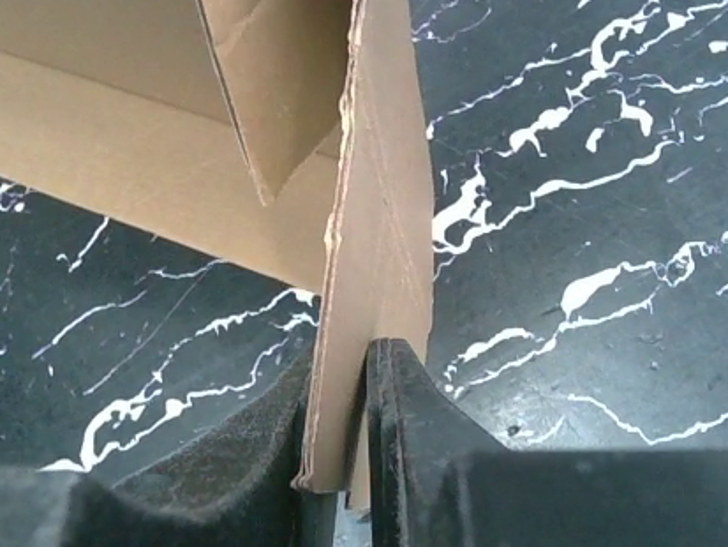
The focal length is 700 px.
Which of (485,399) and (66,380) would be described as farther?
(66,380)

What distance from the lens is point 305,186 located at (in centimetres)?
28.8

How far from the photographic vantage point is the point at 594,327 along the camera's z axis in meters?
0.257

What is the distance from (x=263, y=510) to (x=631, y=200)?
0.240m

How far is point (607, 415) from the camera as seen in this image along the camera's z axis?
0.246 m

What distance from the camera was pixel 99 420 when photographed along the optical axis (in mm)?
279

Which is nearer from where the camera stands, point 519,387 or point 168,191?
point 519,387

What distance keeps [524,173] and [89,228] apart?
18.9 centimetres

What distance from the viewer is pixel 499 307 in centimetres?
26.5

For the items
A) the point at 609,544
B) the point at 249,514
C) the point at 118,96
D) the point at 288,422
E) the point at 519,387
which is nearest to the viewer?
the point at 609,544

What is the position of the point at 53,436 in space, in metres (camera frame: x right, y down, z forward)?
(-0.124, 0.065, 0.280)

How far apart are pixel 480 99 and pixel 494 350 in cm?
10.9

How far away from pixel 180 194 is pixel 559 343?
0.168 metres

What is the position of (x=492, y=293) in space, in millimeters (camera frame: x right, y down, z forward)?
(50, 8, 268)

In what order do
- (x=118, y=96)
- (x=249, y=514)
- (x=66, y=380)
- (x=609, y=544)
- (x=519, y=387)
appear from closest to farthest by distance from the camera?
(x=609, y=544), (x=249, y=514), (x=519, y=387), (x=66, y=380), (x=118, y=96)

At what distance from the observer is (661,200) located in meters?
0.268

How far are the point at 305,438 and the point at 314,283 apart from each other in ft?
0.605

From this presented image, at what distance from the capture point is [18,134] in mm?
320

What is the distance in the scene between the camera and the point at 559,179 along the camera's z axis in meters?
0.278

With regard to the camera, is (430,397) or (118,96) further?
(118,96)

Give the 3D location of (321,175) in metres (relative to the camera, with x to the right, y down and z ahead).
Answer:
(-0.017, -0.040, 0.287)

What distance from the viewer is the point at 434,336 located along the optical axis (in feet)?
0.870

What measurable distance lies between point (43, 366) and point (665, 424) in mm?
245
